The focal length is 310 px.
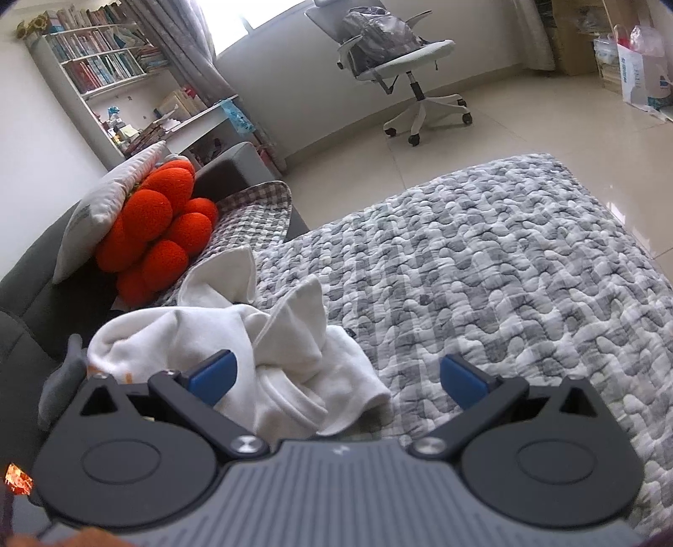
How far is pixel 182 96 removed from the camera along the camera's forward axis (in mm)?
1671

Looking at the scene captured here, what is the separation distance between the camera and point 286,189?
0.830m

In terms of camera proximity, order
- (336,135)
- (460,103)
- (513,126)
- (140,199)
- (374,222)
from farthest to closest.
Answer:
(336,135) → (460,103) → (513,126) → (140,199) → (374,222)

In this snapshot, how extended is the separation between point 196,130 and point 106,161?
1.673 ft

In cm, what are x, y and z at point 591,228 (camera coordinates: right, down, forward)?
(24.9, -5.0, 22.9)

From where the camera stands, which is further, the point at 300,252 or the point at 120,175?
the point at 120,175

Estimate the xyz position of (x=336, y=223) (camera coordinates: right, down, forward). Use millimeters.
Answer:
(-2, -81, 453)

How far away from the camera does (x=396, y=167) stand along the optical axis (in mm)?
1466

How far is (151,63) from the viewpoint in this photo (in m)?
1.457

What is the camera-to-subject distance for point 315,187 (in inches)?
70.13

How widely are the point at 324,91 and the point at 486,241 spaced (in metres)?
2.141

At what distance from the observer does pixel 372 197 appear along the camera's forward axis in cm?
136.3

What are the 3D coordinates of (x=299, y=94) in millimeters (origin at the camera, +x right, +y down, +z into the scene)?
(-279, -1339, 1969)

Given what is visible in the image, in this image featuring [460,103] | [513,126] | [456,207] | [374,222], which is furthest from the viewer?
[460,103]

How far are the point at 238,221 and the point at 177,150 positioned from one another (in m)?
0.818

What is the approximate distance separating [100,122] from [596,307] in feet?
6.039

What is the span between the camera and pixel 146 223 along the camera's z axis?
62.8 cm

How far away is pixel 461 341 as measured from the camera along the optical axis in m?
0.223

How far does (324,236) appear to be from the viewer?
44.2 cm

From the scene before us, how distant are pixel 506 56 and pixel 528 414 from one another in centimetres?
258.8

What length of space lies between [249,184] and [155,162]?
0.306m

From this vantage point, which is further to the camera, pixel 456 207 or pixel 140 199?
pixel 140 199

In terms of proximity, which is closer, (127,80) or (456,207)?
(456,207)
